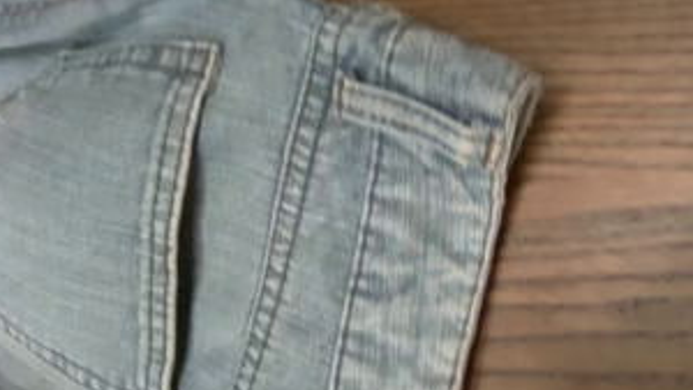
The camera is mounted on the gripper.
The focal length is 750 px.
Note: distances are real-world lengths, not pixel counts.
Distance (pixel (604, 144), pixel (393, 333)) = 3.4 in
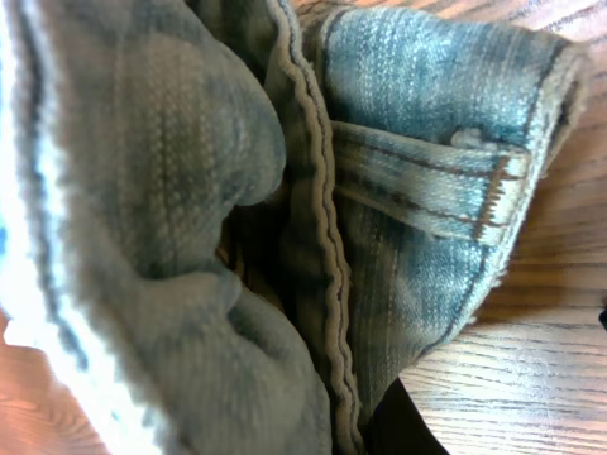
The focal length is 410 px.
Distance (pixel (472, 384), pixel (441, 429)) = 1.5 in
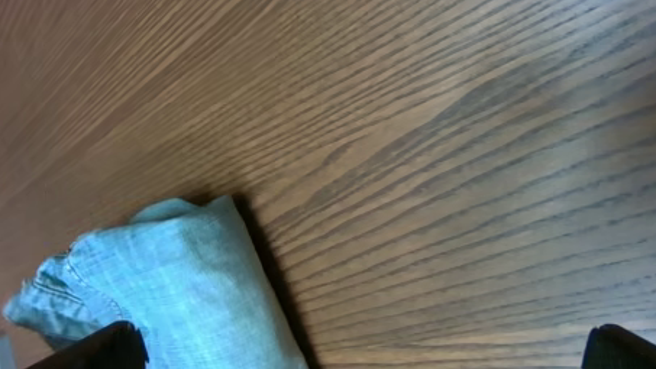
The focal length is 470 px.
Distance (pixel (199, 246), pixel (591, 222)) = 8.4 in
